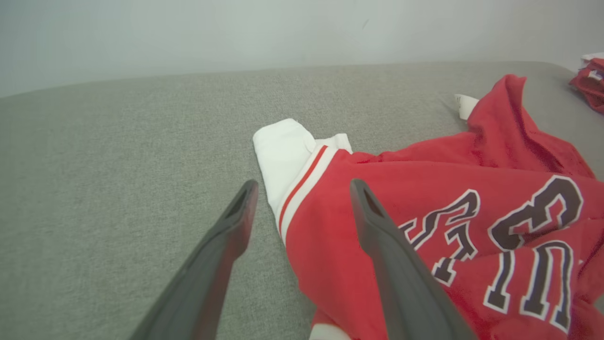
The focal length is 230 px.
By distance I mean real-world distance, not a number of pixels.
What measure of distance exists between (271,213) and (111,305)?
4.42 inches

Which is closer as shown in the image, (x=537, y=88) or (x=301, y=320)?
(x=301, y=320)

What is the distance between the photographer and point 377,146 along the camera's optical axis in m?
0.231

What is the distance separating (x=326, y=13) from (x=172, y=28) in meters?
0.265

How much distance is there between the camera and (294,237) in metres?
0.147

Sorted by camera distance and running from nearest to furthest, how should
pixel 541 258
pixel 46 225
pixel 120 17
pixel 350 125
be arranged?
pixel 541 258 → pixel 46 225 → pixel 350 125 → pixel 120 17

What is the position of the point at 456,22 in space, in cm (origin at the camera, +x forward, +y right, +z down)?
(49.3, 34.4, -31.0)

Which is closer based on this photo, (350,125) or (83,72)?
(350,125)

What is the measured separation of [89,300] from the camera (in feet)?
0.440

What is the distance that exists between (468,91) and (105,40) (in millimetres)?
568

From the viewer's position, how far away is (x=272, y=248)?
161 mm

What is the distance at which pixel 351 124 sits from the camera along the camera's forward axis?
0.825 feet

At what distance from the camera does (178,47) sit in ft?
1.289

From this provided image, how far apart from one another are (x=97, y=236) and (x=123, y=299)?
0.051 metres

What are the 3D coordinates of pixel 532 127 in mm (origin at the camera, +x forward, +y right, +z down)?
(220, 231, -36)

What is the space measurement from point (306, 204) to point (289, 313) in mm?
67

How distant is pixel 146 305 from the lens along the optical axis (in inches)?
5.33

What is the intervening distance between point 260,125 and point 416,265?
7.78 inches

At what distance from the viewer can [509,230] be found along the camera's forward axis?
0.165 meters

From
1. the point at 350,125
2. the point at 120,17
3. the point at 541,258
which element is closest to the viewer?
the point at 541,258

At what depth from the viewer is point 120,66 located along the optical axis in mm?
390

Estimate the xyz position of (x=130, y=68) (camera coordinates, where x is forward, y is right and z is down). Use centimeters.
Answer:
(39.8, -29.9, -16.7)

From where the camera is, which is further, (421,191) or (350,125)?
(350,125)
